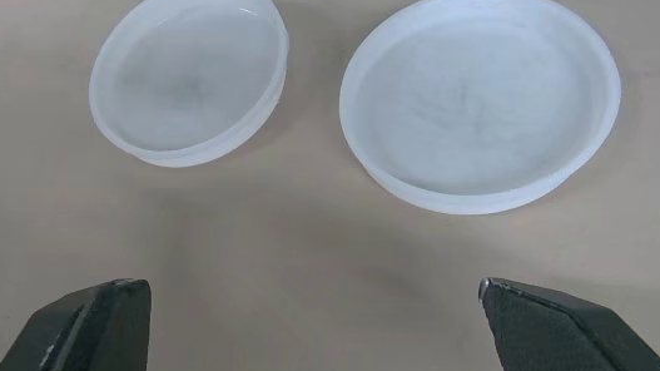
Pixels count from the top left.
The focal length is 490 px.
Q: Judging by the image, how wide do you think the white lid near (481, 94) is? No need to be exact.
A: 64 mm.
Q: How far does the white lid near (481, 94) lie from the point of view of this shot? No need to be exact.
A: 129 mm.
